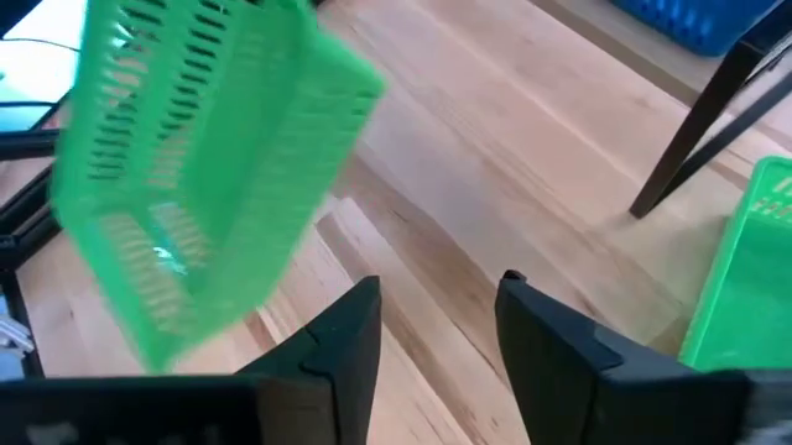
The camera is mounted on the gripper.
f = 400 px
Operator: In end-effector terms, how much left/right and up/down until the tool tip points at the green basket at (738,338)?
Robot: Right: 21.0 centimetres, down: 10.9 centimetres.
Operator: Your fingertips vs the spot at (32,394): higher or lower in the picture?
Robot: Higher.
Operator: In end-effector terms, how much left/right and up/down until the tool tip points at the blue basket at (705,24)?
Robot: Right: 11.5 centimetres, up: 7.5 centimetres.
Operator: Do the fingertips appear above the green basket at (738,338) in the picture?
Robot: Yes.
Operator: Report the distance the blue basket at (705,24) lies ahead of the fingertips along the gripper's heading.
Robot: 9.1 centimetres.
